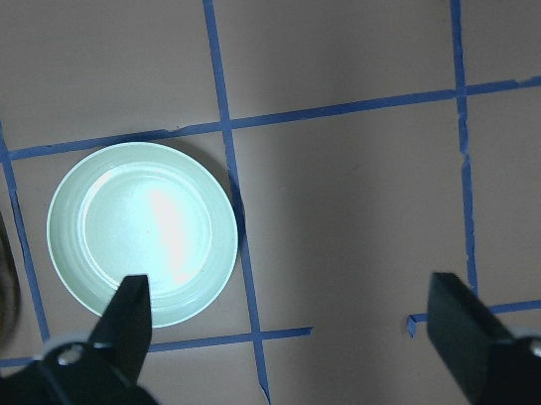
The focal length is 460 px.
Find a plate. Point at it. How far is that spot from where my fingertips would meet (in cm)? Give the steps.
Where the fingertips would meet: pixel (288, 287), depth ≈ 15.9 cm
Plate: pixel (138, 208), depth ≈ 48.3 cm
Ahead = object depth - fingertip depth = 48.3 - 15.9 = 32.4 cm
Right of the fingertips ≈ -13.3 cm
Down from the fingertips ≈ -0.3 cm
Total distance = sqrt(ahead^2 + right^2 + down^2) = sqrt(32.4^2 + (-13.3)^2 + (-0.3)^2) = 35.0 cm
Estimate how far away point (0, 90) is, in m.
0.471
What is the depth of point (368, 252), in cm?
49.0
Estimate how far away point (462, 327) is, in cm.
12.1
